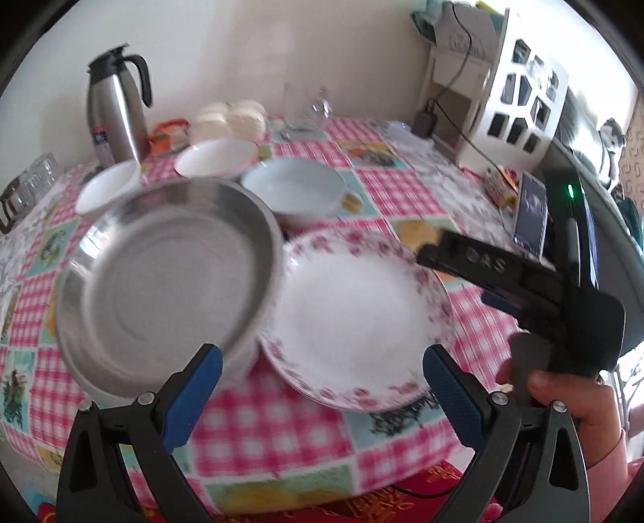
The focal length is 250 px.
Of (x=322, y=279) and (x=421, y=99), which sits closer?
(x=322, y=279)

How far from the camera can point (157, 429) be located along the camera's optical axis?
0.052 meters

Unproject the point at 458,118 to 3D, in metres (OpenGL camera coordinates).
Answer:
(0.490, 0.565, -0.647)

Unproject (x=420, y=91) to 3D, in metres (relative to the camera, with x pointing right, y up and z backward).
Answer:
(0.306, 0.572, -0.561)

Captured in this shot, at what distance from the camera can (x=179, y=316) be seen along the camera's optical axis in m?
0.175

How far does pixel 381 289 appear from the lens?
0.243 metres

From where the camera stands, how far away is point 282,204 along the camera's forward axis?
0.273 m

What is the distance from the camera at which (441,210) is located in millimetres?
350

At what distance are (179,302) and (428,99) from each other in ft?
2.614

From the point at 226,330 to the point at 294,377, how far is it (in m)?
0.062

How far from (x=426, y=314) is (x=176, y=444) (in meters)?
0.226

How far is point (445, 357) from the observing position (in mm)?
91

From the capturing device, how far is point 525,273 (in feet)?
0.301

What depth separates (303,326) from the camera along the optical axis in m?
0.211

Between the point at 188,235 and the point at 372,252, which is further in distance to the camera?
the point at 372,252

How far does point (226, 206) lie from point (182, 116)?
0.496 m

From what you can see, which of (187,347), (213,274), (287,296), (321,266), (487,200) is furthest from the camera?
(487,200)
